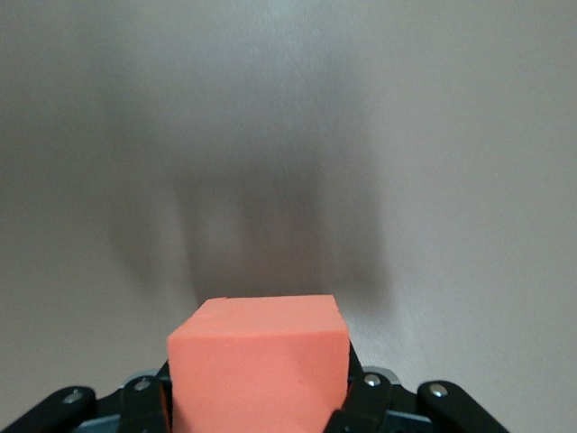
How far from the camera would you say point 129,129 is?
0.197 m

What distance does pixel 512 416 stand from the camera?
18.2 cm

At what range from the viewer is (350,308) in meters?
0.188

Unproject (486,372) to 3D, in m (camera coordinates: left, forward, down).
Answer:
(-0.104, 0.184, 0.082)

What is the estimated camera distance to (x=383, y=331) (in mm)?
187

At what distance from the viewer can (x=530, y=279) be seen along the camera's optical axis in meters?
0.184

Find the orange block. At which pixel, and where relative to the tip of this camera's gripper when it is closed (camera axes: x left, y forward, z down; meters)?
(259, 361), offset (-0.001, -0.050, -0.013)

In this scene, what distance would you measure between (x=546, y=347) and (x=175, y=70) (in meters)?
0.252

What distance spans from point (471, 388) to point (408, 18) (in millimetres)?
204

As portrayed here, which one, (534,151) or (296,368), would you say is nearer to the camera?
(296,368)

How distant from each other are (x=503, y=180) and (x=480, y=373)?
0.341 ft

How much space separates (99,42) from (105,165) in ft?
0.235

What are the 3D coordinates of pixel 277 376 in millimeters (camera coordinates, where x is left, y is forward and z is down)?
(4, 114, 52)

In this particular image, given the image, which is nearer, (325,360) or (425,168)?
(325,360)

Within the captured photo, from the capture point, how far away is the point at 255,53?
0.195 m

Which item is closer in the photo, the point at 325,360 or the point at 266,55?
the point at 325,360

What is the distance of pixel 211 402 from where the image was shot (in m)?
0.115

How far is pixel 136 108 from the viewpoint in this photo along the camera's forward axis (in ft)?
0.647
